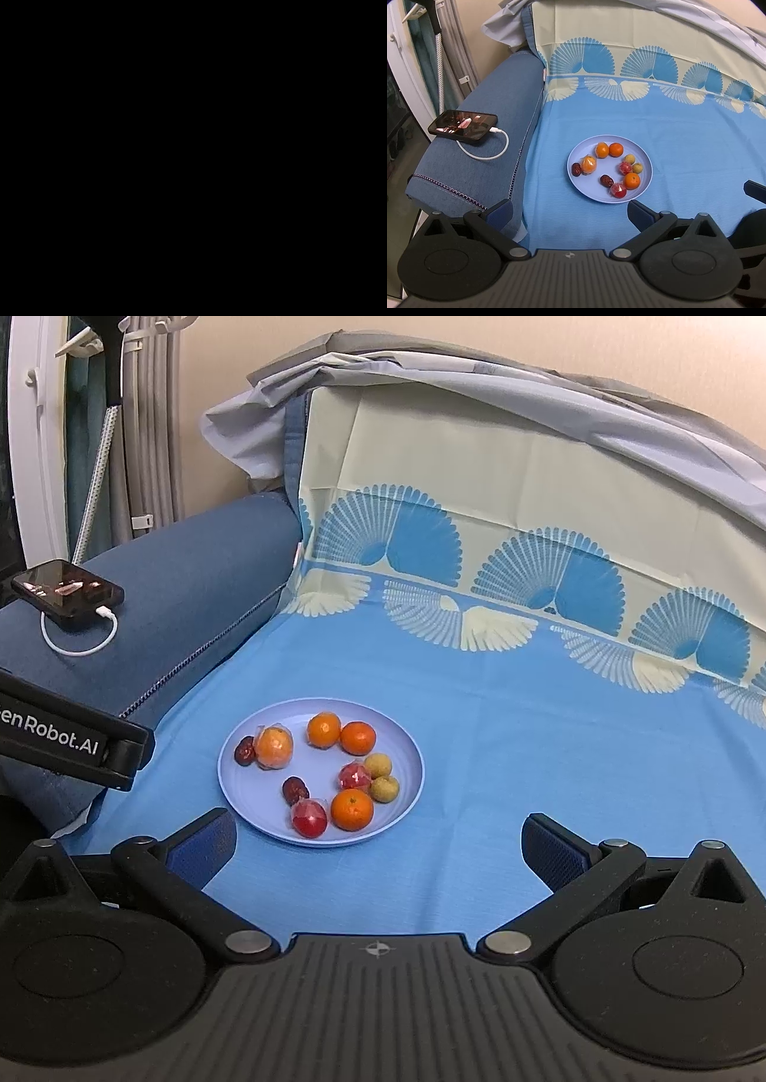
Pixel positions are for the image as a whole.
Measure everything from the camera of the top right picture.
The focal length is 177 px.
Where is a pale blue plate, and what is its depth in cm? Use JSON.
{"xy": [588, 187], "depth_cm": 38.5}
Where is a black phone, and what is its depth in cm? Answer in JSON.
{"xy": [462, 125], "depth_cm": 29.3}
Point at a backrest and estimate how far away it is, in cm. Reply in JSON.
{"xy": [647, 54], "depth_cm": 59.0}
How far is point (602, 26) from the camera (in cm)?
53.6
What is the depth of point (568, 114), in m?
0.571
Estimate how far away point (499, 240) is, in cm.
6.7
